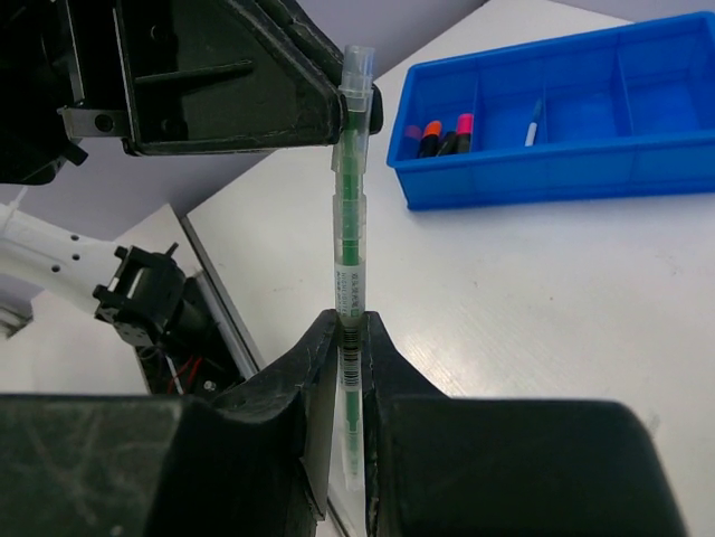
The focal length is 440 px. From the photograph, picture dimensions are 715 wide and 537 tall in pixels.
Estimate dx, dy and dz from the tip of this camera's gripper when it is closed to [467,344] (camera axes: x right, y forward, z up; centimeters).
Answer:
(10.6, 28.9, -5.9)

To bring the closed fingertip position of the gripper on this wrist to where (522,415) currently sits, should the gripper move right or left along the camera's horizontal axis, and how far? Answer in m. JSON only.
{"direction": "right", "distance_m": 0.018}

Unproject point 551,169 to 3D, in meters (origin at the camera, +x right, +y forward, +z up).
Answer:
(0.194, 0.461, 0.101)

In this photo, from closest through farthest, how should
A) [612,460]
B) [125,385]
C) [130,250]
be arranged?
[612,460] < [130,250] < [125,385]

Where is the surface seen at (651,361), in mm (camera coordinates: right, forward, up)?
(246, 375, -83)

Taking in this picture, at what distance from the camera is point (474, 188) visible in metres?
0.507

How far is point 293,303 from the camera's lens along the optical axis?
0.539 metres

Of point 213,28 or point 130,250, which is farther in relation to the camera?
point 130,250

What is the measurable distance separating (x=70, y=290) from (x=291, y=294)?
23.1 centimetres

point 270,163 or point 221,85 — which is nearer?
point 221,85

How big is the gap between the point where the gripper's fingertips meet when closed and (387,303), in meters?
0.349

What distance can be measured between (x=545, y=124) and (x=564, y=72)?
0.221 feet

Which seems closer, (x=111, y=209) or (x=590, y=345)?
(x=590, y=345)

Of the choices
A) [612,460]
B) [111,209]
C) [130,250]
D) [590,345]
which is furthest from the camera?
[111,209]

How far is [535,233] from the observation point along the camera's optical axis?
485mm

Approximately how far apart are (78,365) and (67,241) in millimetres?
264

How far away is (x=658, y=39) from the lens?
1.646 ft

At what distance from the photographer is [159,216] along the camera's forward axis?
72.1cm

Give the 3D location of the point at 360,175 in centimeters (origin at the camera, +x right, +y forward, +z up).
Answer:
(-0.2, 12.4, 2.5)

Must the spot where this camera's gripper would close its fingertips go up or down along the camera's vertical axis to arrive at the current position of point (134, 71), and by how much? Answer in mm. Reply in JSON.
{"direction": "up", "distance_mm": 83}

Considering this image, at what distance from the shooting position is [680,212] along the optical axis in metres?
0.444

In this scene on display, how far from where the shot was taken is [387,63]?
0.811 meters

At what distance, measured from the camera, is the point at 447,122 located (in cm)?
62.3

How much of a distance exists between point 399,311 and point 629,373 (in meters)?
0.224

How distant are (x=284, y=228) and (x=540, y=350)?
373 millimetres

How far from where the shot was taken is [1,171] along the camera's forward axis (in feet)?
0.797

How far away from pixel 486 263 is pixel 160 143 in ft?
1.293
